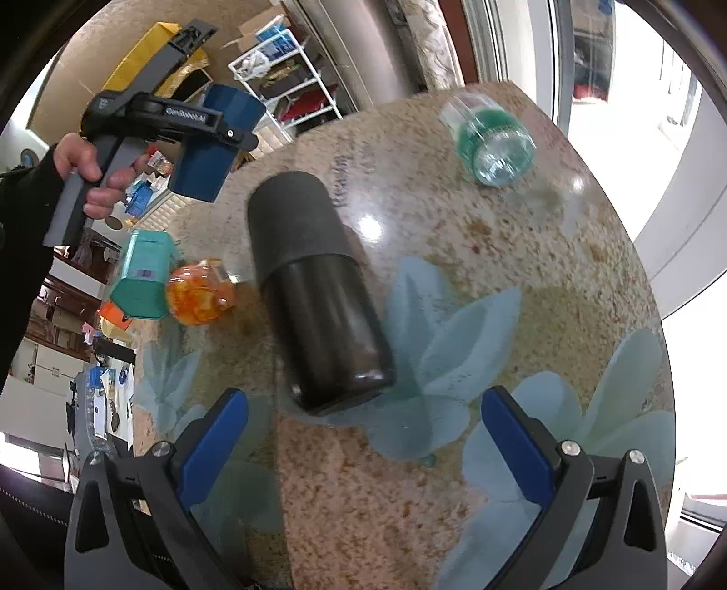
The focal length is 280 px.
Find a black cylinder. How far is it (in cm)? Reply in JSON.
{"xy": [326, 326], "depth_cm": 15.0}
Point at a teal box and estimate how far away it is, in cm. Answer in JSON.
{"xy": [150, 257], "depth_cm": 27.7}
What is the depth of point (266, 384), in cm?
22.6
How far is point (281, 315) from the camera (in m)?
0.158
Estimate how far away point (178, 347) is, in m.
0.294
